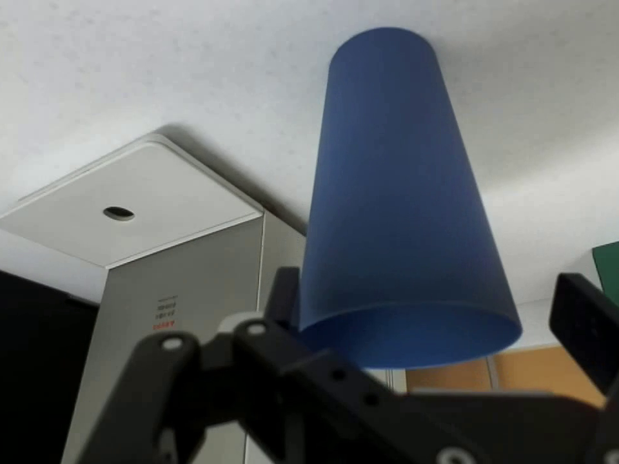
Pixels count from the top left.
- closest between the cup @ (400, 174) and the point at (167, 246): The cup @ (400, 174).
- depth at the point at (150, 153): 29.1 cm.
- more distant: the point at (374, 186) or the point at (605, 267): The point at (605, 267).
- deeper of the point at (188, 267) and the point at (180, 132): The point at (188, 267).
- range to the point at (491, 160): 31.7 cm.
